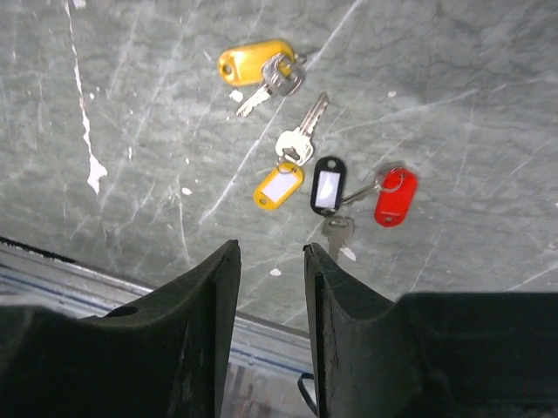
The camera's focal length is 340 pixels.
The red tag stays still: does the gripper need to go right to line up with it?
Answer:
yep
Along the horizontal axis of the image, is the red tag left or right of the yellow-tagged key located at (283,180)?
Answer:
right
